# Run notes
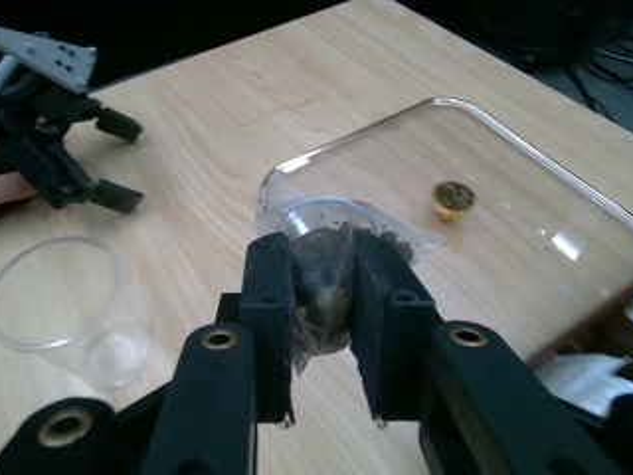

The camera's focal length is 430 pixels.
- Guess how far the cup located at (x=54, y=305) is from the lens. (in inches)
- 12.2 in from the camera.
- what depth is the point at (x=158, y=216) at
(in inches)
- Roughly 14.4 in.
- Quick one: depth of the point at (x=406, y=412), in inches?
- About 3.2 in from the camera.
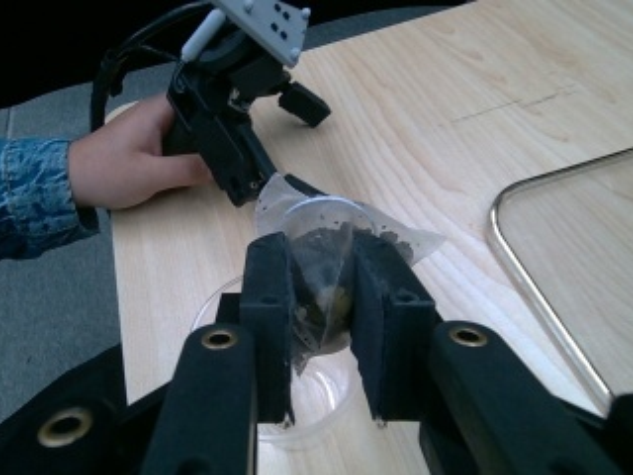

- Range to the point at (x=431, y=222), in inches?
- About 12.0 in.
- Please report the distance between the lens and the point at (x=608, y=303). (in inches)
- It's about 10.5 in away.
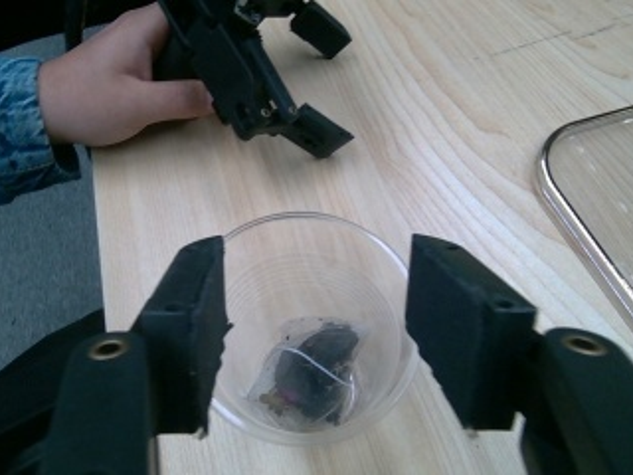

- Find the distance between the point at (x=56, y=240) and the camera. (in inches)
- Around 40.5 in.
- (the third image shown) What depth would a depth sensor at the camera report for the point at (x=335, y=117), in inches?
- Its depth is about 11.3 in.
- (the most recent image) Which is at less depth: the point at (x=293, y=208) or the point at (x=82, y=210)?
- I'd say the point at (x=293, y=208).
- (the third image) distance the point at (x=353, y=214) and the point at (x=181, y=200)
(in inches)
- The distance is about 4.1 in.
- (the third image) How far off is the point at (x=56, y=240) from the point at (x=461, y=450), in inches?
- I'd say 43.6 in.
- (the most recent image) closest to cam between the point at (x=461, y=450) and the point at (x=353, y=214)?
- I'd say the point at (x=461, y=450).
